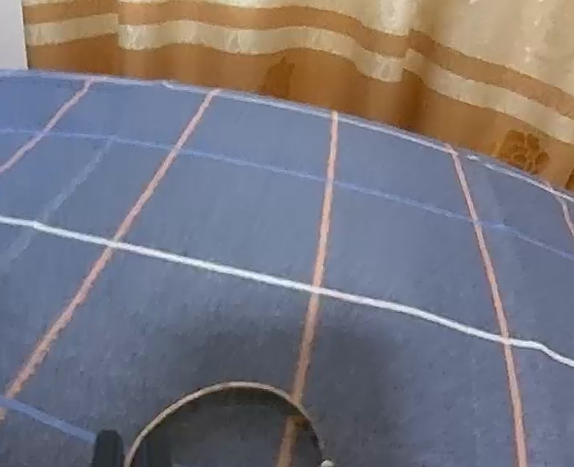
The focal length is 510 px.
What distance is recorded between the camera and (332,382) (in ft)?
0.56

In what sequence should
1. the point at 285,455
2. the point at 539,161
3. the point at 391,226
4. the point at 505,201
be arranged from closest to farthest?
the point at 285,455 < the point at 391,226 < the point at 505,201 < the point at 539,161

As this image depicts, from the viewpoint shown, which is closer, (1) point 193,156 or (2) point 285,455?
(2) point 285,455

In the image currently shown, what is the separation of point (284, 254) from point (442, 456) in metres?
0.11

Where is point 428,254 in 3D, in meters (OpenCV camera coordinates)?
(0.071, 0.008, 0.245)

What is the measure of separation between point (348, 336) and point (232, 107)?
206 millimetres

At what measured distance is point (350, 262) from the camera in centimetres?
22.8

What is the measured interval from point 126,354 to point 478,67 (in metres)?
0.63

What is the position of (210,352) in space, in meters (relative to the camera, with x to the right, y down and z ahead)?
(-0.026, 0.041, 0.170)

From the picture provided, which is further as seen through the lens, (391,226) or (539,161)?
(539,161)

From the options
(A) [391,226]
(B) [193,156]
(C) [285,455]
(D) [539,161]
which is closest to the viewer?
(C) [285,455]

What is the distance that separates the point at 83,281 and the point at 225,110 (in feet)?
0.61

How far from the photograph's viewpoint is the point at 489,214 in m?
0.29

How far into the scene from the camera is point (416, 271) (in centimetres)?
23.2

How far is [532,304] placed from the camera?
233mm

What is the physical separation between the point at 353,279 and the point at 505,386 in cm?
8.0

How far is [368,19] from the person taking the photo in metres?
0.63

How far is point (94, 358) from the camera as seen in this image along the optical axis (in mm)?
157

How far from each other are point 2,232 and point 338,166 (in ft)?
0.62

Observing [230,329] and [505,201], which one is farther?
[505,201]

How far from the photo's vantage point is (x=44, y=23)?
63.8 cm

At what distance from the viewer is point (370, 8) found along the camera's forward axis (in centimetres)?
62.5

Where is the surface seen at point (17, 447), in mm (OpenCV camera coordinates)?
(-78, 63, 123)
